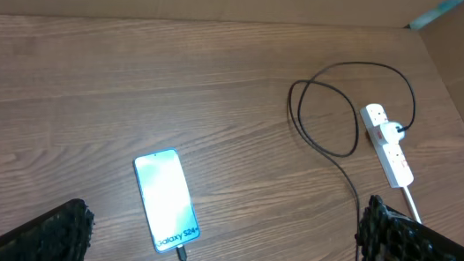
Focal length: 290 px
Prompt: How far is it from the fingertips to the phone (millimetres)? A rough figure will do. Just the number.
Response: 416

